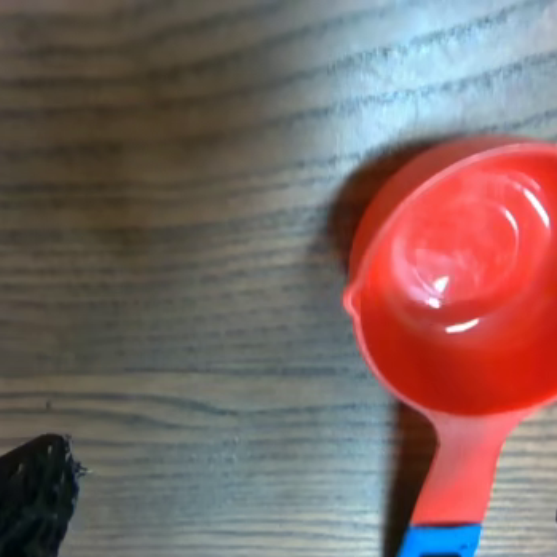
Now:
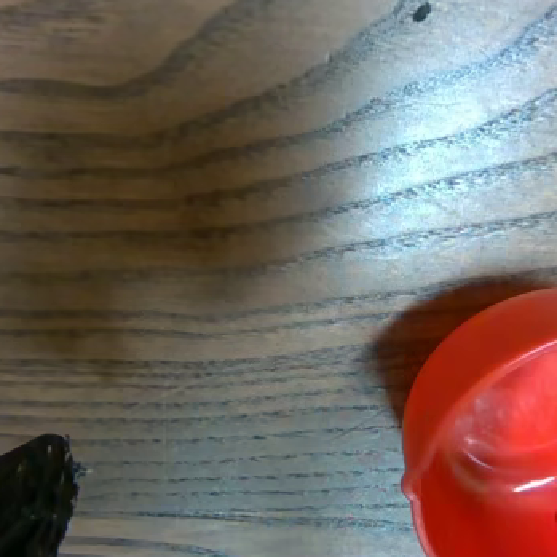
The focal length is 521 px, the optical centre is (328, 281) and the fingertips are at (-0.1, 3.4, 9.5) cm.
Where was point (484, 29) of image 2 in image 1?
out of view
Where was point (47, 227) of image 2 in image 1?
[24, 105]
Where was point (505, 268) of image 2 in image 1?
[438, 131]
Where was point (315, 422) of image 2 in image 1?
[275, 279]
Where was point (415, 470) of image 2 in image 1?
[353, 285]
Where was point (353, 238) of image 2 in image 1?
[301, 107]
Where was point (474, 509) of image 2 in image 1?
[417, 345]
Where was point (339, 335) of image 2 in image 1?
[292, 198]
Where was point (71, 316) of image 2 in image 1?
[53, 189]
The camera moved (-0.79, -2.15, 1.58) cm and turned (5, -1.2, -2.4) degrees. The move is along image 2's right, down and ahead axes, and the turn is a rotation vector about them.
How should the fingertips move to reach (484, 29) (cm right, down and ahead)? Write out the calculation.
Match in image 1: out of view, so can't triangulate
Estimated depth ≈ 10.1 cm
Right of the camera = (x - centre x) × depth / focal length = (484 - 328) × 10.1 / 521 = 3.0 cm
Down from the camera = (y - centre y) × depth / focal length = (29 - 281) × 10.1 / 521 = -4.9 cm
Offset = (right, down, depth) - fingertips = (3.0, -4.9, 10.1) - (-0.1, 3.4, 9.5) = (3.1, -8.3, 0.6) cm
Would the fingertips close on that exact spot? no
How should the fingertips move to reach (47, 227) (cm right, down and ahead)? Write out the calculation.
Match in image 1: (24, 105)
Lens distortion: small
Without the rotation = (24, 105) rotated by (-5, 1.2, 2.4) degrees = (52, 144)
Disparity in y = 144 - 227 = -83 px
Pixels from centre = 144 - 281 = -137 px
Depth = (focal length × move down - pixels from centre × move ahead) / disparity = (521 × (-2.15) - (-137) × 1.58) / (-83) = (-1120.15 - (-216.46)) / (-83) = -903.69 / (-83) = 10.9 cm
Right of the camera = (x - centre x) × depth / focal length = (47 - 328) × 10.9 / 521 = -5.9 cm
Down from the camera = (y - centre y) × depth / focal length = (227 - 281) × 10.9 / 521 = -1.1 cm
Offset = (right, down, depth) - fingertips = (-5.9, -1.1, 10.9) - (-0.1, 3.4, 9.5) = (-5.8, -4.5, 1.4) cm
Would the fingertips close on that exact spot? no
